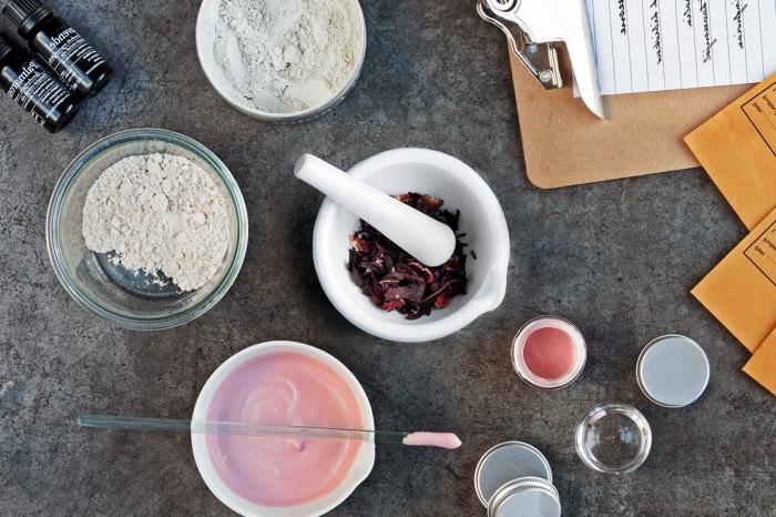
distance camera to the white ceramic pestle @ (381, 211): 21.8 in
range to the wooden clipboard @ (609, 139): 24.6 in
camera-to-small glass dish @ (101, 271) distance: 24.2 in
the small jar of pink balm @ (549, 353) observed depth: 24.4 in
depth of the silver metal lid @ (508, 467): 24.3 in
measured distance the small glass dish @ (101, 271) to the wooden clipboard @ (609, 139): 11.6 in
